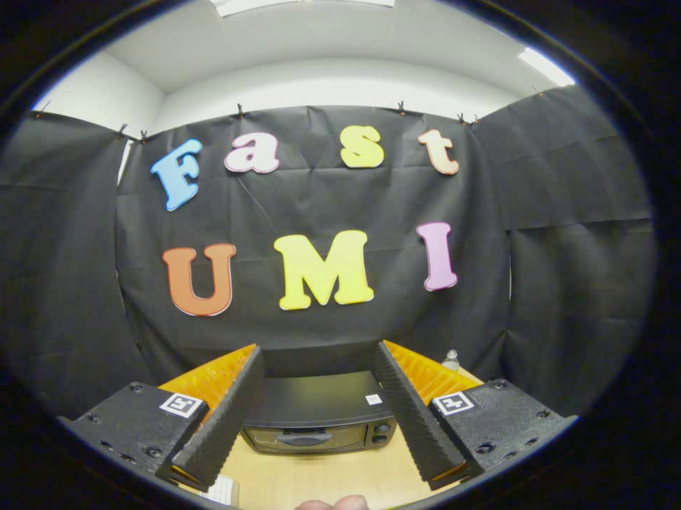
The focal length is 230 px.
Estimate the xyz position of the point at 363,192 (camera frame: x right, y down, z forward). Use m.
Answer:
(0.104, -0.312, 0.958)

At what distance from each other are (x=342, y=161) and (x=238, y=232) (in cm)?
57.2

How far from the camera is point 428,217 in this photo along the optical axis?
989 millimetres

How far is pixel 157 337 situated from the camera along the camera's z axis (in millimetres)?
663

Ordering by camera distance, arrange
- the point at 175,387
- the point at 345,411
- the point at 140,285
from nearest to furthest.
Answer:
the point at 175,387, the point at 345,411, the point at 140,285

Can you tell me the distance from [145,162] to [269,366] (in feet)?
4.18

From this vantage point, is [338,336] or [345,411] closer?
[345,411]

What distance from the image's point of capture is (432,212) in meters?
1.00

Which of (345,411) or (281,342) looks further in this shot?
(281,342)

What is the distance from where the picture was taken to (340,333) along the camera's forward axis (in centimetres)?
82.8

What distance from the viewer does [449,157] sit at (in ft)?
3.45

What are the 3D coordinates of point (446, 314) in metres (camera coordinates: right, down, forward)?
(0.488, 0.304, 0.928)

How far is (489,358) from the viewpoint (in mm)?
940

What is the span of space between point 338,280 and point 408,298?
30.3 cm

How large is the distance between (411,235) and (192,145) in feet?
3.79

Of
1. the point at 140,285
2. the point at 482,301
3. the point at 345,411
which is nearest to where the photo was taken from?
the point at 345,411

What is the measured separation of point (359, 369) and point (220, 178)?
1096 millimetres

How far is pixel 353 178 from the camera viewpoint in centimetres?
95.2

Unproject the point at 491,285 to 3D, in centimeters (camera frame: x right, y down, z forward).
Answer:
(78.5, 17.1, 97.4)

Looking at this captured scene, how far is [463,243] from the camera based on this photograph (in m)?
1.00

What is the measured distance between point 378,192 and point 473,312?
79.9 centimetres

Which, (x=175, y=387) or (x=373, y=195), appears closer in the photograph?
(x=175, y=387)

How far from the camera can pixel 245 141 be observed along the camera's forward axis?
0.87 metres
